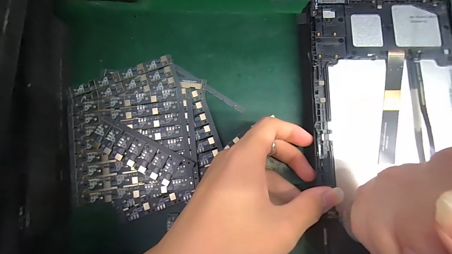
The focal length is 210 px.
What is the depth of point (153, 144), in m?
0.19
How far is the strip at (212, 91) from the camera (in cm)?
21.3
